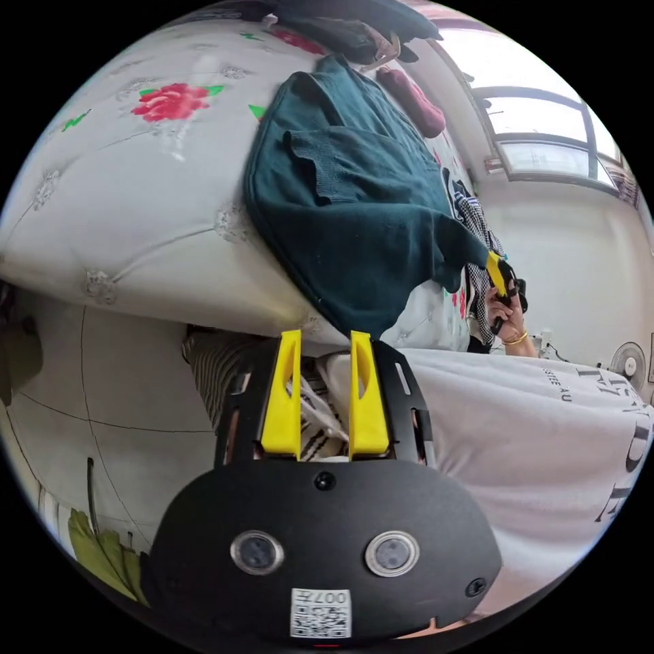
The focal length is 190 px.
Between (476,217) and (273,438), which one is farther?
(476,217)

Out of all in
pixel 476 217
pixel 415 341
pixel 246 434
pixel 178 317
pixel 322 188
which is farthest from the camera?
pixel 476 217

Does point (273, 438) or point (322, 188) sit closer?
point (273, 438)

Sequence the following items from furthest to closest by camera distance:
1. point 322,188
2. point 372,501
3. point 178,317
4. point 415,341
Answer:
point 415,341, point 322,188, point 178,317, point 372,501

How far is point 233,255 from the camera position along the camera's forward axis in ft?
0.422

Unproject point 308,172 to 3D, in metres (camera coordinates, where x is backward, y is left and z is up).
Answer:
(-0.150, 0.020, 0.157)

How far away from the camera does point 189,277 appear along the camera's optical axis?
0.372 feet

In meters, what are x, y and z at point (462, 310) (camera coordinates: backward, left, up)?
(-0.701, -0.572, 0.093)

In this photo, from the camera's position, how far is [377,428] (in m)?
0.067

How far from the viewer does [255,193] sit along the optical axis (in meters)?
0.120

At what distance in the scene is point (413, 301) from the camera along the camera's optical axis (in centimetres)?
32.9

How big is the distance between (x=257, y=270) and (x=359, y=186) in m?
0.167

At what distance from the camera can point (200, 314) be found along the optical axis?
133mm

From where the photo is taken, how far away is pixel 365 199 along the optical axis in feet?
0.664

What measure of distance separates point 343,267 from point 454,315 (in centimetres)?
56.3

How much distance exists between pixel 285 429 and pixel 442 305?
0.518 meters

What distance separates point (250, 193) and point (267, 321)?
0.350 ft

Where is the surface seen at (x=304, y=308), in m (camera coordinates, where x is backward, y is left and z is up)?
(-0.175, 0.023, 0.021)

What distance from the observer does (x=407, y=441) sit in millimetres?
62

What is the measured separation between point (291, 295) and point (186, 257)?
0.092m

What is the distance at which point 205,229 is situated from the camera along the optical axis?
0.111 m

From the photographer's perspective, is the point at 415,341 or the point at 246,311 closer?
the point at 246,311

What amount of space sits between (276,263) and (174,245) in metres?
0.083
